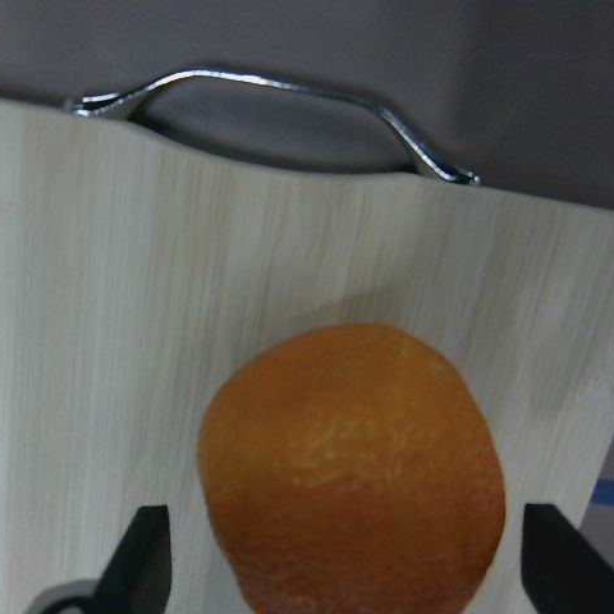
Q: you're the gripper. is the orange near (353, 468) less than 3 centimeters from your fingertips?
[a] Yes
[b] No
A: b
